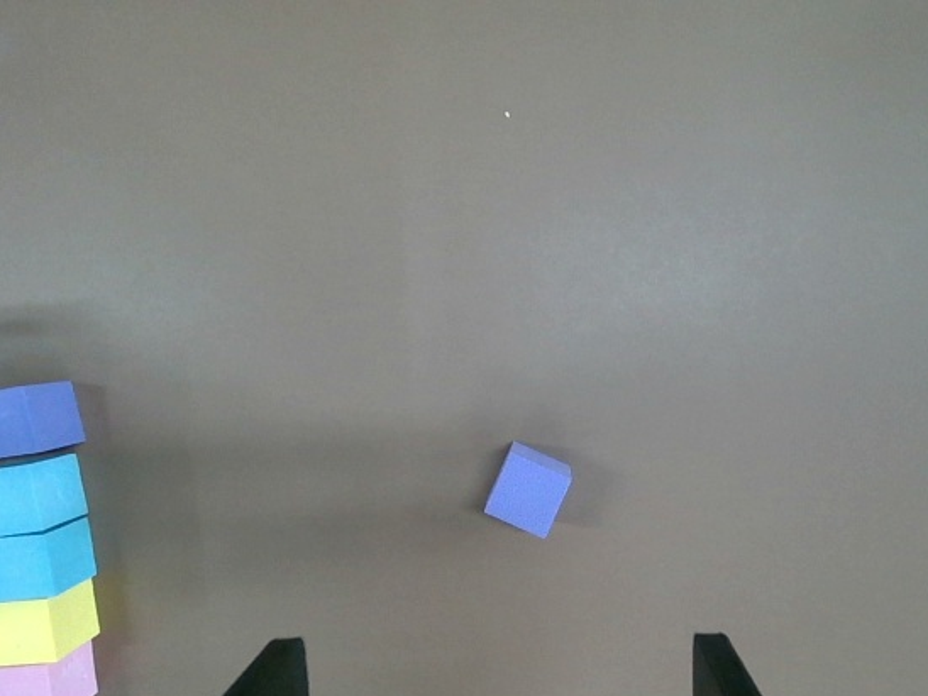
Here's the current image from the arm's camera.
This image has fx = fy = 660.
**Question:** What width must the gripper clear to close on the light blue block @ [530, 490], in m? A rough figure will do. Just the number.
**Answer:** 0.06

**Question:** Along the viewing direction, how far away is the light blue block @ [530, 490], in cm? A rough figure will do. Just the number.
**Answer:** 58

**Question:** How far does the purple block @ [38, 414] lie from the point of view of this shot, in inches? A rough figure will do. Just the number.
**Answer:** 23

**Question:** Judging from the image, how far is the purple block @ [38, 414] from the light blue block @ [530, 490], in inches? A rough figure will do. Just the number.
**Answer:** 18

